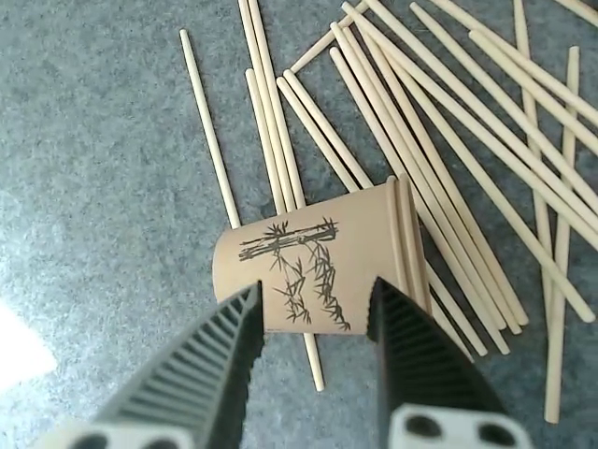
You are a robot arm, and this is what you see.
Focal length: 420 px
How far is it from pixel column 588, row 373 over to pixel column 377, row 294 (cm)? They're about 15.9 cm apart.
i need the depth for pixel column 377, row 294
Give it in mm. It's roughly 124 mm from the lens.
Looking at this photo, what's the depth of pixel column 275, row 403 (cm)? Roughly 24.0 cm from the viewpoint.
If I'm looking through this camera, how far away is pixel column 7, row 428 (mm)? 274 mm, roughly.
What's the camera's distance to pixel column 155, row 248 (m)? Pixel column 155, row 248 sits about 0.265 m away.
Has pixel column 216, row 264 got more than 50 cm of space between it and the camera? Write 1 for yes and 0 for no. 0
